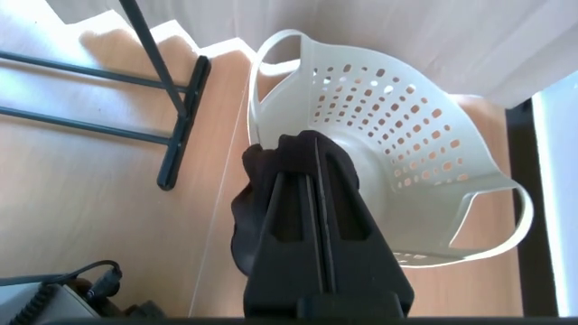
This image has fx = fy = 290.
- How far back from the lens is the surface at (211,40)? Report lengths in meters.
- about 0.880 m
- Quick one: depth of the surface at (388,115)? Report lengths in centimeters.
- about 69.0 cm
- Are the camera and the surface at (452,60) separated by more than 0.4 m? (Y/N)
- Y
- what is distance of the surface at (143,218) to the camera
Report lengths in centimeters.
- about 73.8 cm
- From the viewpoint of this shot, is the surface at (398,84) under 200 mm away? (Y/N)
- N
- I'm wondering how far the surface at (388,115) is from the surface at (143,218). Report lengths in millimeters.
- about 657 mm
